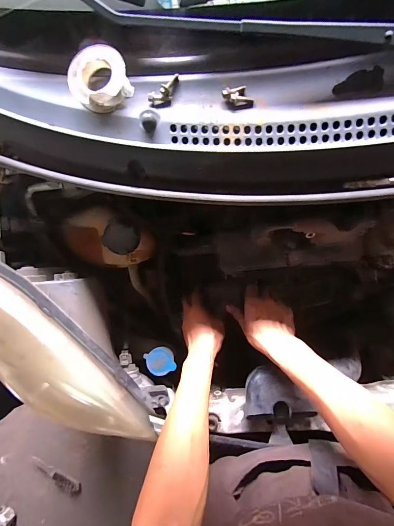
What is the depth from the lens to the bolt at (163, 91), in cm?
35.3
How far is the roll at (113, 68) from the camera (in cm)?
35.5
